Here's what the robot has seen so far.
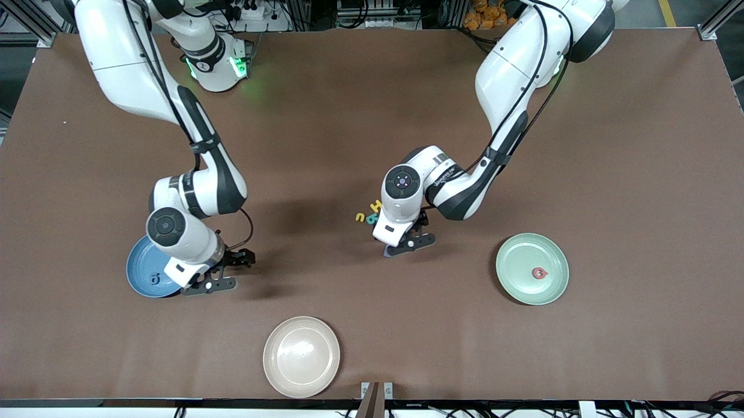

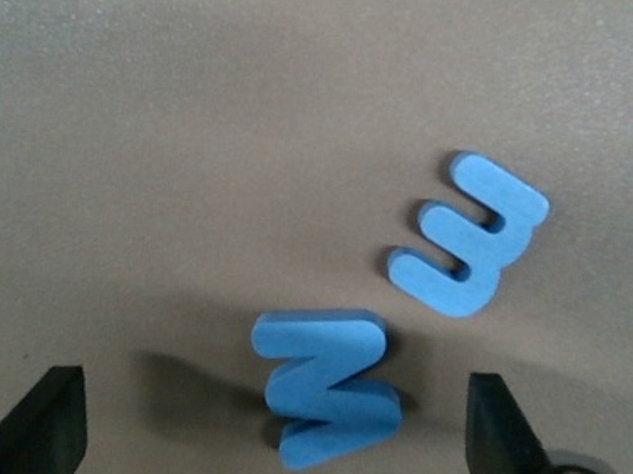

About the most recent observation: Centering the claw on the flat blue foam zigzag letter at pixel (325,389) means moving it 1.2 centimetres to the right and 0.7 centimetres up.
